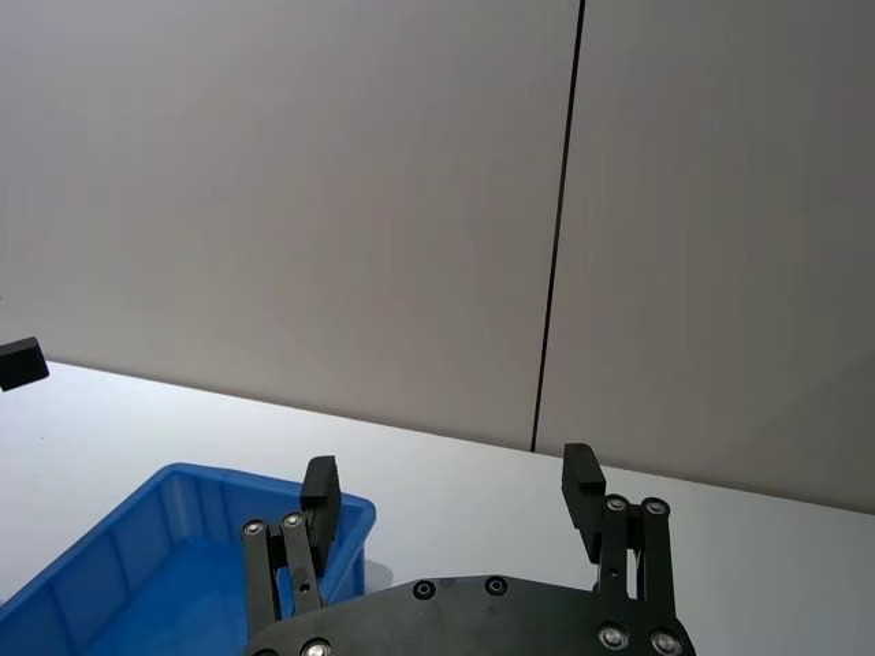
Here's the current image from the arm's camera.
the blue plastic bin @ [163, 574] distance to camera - 412 millimeters
